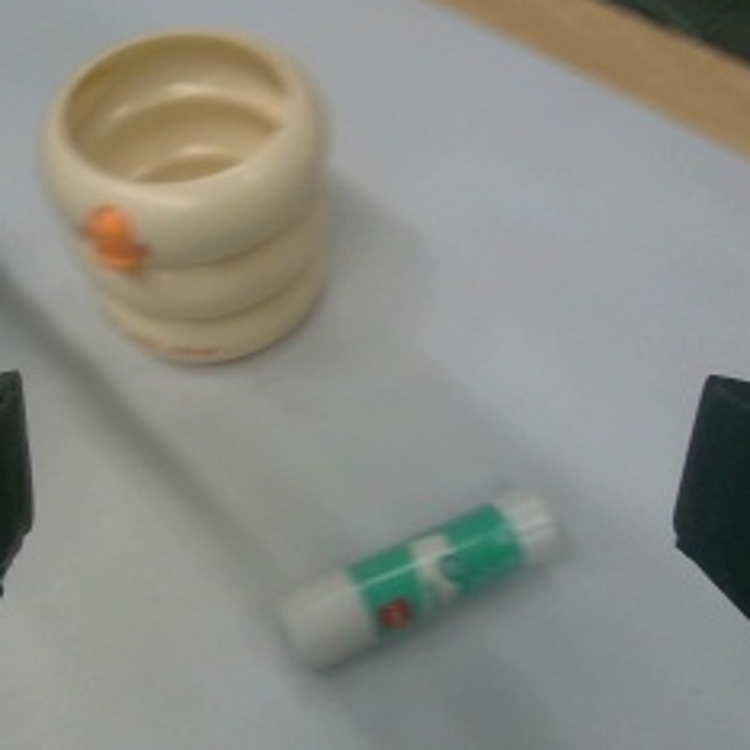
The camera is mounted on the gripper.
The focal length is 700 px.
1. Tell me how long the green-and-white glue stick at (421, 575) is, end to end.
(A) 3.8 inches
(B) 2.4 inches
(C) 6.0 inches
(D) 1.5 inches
A
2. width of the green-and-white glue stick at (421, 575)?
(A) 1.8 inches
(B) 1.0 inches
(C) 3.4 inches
B
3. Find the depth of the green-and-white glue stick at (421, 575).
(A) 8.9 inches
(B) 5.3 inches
A
